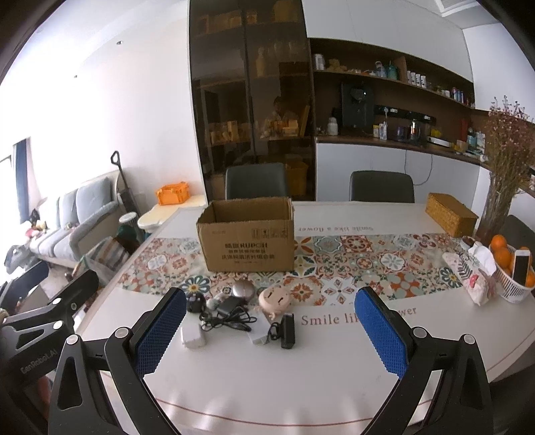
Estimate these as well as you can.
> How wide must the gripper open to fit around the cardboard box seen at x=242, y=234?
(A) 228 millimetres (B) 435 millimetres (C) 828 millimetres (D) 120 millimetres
A
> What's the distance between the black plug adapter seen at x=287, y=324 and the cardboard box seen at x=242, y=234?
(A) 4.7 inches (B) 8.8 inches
B
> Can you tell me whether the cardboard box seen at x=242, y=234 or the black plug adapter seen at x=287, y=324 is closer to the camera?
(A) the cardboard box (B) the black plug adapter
B
